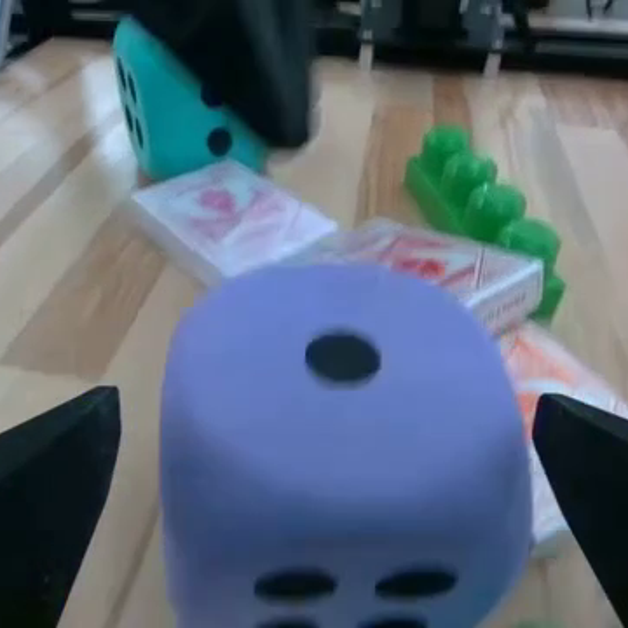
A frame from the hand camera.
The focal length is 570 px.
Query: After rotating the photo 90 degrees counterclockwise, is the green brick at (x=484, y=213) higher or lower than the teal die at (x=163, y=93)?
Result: higher
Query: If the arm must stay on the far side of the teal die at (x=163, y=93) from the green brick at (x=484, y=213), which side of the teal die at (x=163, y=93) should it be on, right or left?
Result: left
